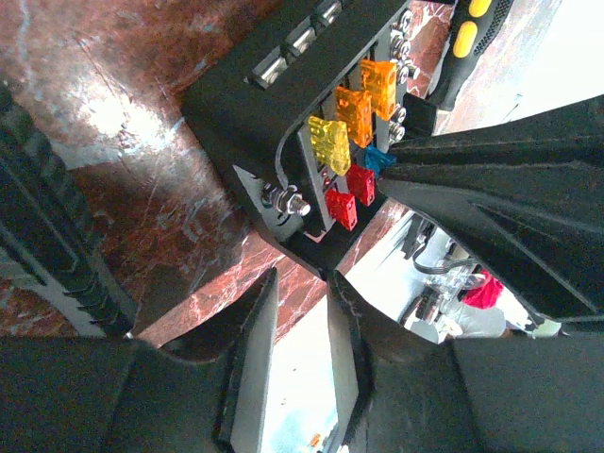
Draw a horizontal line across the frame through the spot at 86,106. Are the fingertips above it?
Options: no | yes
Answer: no
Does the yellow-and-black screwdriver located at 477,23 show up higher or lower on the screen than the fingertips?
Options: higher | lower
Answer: higher
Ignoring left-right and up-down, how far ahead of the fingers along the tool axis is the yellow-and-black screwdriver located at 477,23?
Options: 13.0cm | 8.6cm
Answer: 13.0cm
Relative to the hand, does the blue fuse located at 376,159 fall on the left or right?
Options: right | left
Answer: right
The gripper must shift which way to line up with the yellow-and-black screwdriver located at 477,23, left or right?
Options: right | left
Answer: right
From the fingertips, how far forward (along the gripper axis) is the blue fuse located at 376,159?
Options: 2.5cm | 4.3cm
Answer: 2.5cm
